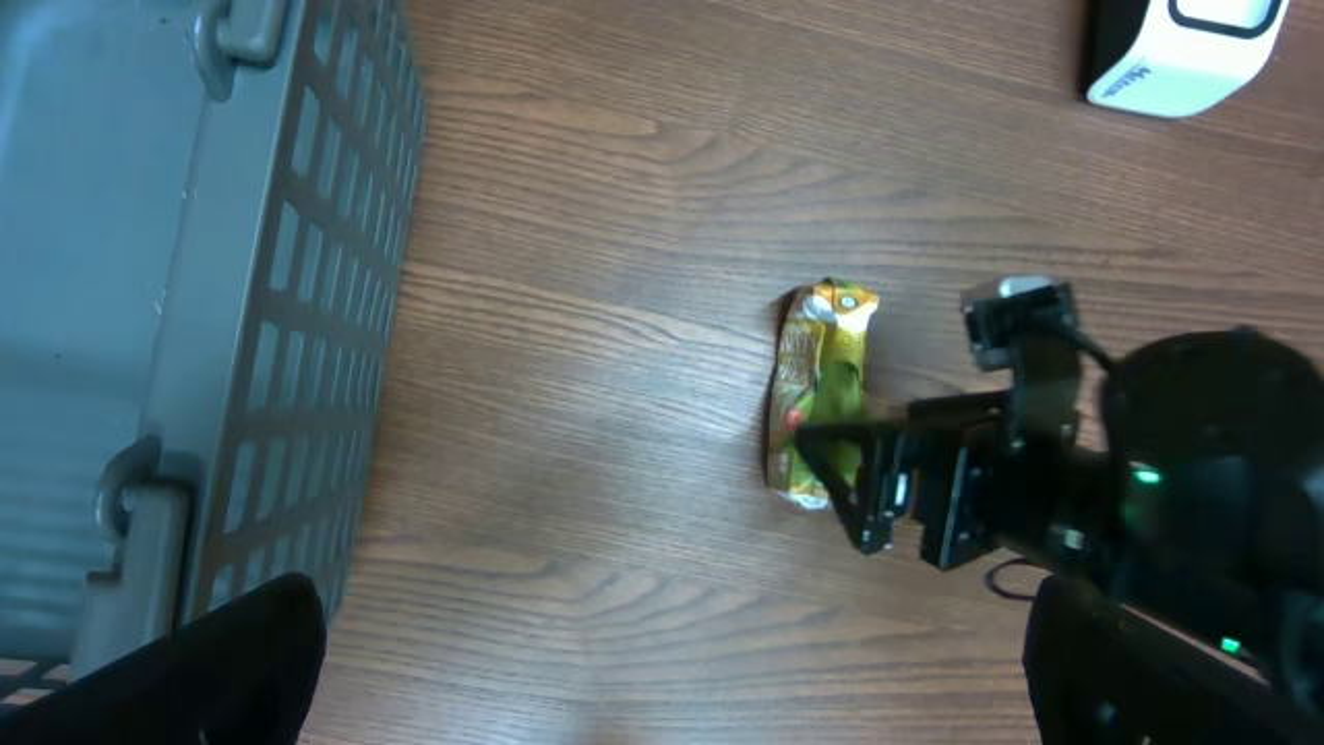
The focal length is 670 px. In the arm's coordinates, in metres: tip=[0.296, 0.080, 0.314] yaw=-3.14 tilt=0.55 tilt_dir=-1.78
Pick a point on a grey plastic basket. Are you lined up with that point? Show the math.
Grey plastic basket: pixel (209, 172)
Where the gripper would land: (596, 470)
Error right in the image: about -0.108 m
Error up in the image: about 0.090 m
Image right, in the arm's axes = (cos(yaw), sin(yaw)) = (cos(-3.14), sin(-3.14)) = (-1.000, -0.002)
Image up, in the arm's axes = (-sin(yaw), cos(yaw)) = (0.002, -1.000)
Move = error right * image right + error up * image up = -0.108 * (-1.000, -0.002) + 0.090 * (0.002, -1.000) = (0.108, -0.090) m
Target = tip + move = (0.296, 0.080) + (0.108, -0.090) = (0.404, -0.010) m
Length of the move = sqrt(0.108^2 + (-0.090)^2) = 0.141 m
Lined up (within 0.02 m)? 0.141 >= 0.02, so no
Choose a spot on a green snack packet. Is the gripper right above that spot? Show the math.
Green snack packet: pixel (816, 396)
Where the gripper would land: (596, 470)
Error right in the image: about 0.125 m
Error up in the image: about 0.047 m
Image right, in the arm's axes = (cos(yaw), sin(yaw)) = (cos(-3.14), sin(-3.14)) = (-1.000, -0.002)
Image up, in the arm's axes = (-sin(yaw), cos(yaw)) = (0.002, -1.000)
Move = error right * image right + error up * image up = 0.125 * (-1.000, -0.002) + 0.047 * (0.002, -1.000) = (-0.125, -0.047) m
Target = tip + move = (0.296, 0.080) + (-0.125, -0.047) = (0.171, 0.033) m
Length of the move = sqrt((-0.125)^2 + (-0.047)^2) = 0.134 m
Lined up (within 0.02 m)? 0.134 >= 0.02, so no
